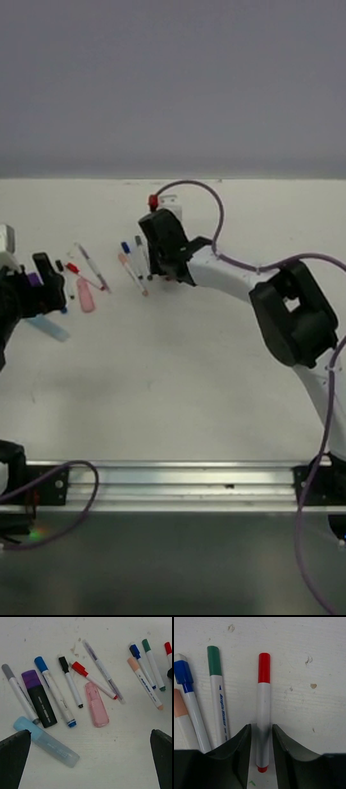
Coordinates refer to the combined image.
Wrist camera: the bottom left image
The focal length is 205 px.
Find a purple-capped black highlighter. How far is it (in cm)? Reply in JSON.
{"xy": [38, 697], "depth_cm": 34.5}
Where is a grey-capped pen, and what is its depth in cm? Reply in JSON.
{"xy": [17, 693], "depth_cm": 34.7}
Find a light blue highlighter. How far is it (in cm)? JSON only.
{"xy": [46, 742], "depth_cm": 32.2}
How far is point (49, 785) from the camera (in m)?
0.316
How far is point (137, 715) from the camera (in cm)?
39.1
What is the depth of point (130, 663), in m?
0.421
